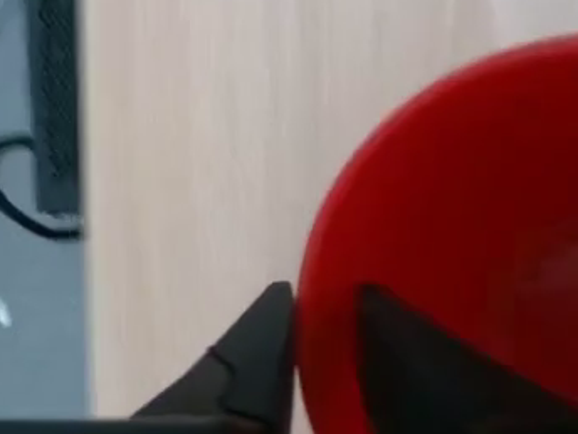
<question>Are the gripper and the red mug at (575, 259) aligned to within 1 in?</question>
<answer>no</answer>
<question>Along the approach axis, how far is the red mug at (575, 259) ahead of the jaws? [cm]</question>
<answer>Roughly 2.2 cm.</answer>
